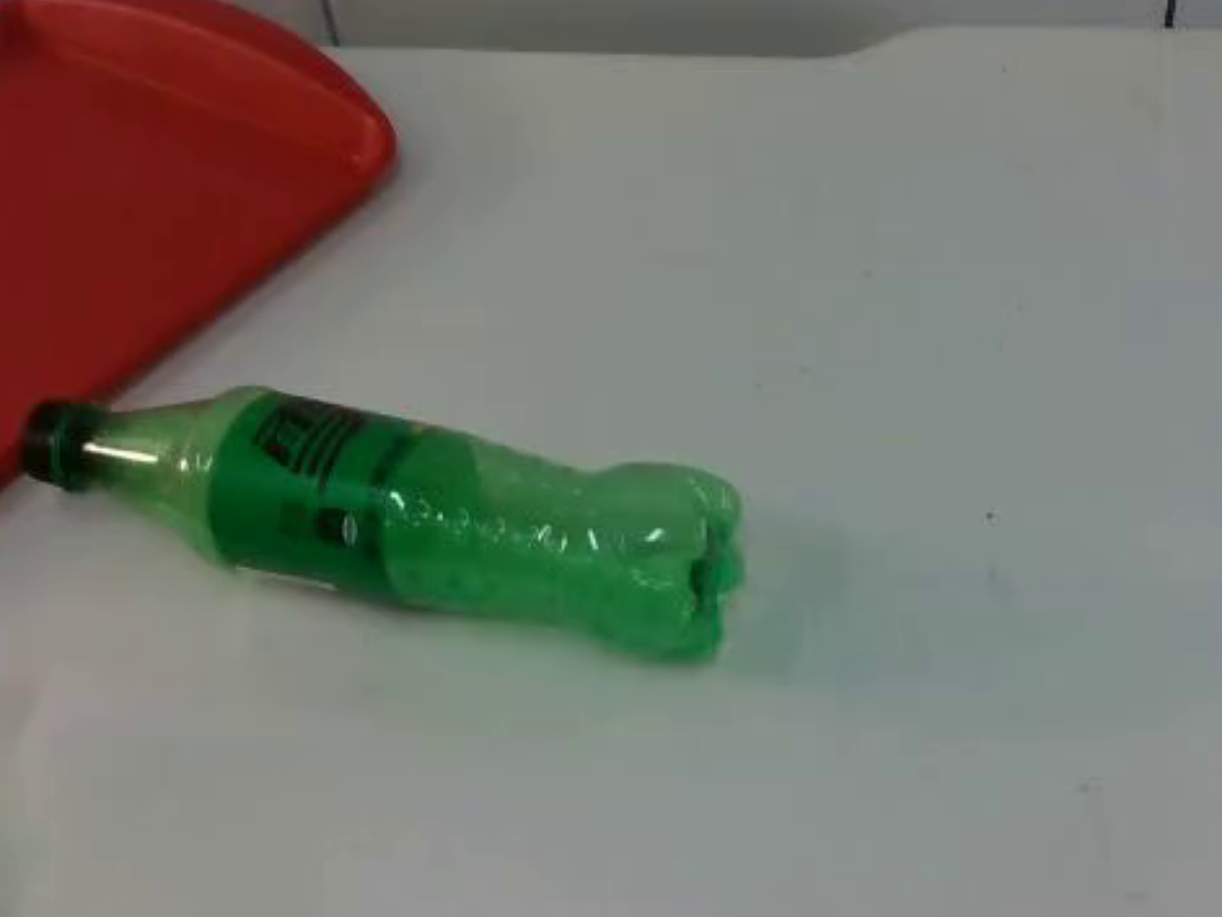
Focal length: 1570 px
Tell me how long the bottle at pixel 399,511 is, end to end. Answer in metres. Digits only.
0.237

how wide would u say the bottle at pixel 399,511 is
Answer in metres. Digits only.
0.055

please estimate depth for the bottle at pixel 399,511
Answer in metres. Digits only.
0.467

